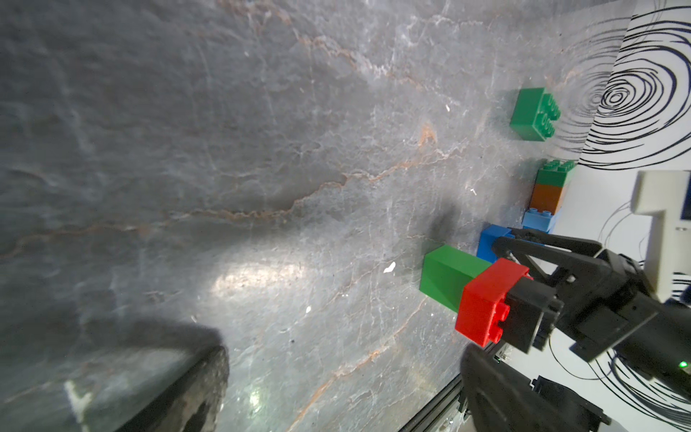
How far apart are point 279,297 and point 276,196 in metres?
0.04

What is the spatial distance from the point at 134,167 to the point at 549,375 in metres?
0.91

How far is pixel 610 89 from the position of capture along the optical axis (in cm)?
55.7

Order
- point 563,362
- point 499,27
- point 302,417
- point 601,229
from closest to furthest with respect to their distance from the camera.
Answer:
1. point 302,417
2. point 499,27
3. point 601,229
4. point 563,362

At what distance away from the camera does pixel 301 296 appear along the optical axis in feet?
0.39

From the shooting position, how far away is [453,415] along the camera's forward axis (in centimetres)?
38.5

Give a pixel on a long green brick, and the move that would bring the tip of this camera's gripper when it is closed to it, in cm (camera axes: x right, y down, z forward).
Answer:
[531,116], offset (17.1, -13.7, 12.3)

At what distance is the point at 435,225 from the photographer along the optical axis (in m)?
0.19

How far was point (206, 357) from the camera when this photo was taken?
3.32 inches

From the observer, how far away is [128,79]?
0.06 m

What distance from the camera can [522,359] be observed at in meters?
0.67

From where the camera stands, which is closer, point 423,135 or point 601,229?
point 423,135

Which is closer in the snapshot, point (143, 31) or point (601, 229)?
point (143, 31)

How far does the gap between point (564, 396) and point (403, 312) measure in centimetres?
41.5

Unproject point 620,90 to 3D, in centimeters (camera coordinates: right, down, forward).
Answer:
(62.9, -27.2, 54.7)

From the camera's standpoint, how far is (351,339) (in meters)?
0.15

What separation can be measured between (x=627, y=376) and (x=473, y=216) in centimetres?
66.7

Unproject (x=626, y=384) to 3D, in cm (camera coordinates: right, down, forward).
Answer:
(62.8, 34.3, 53.2)
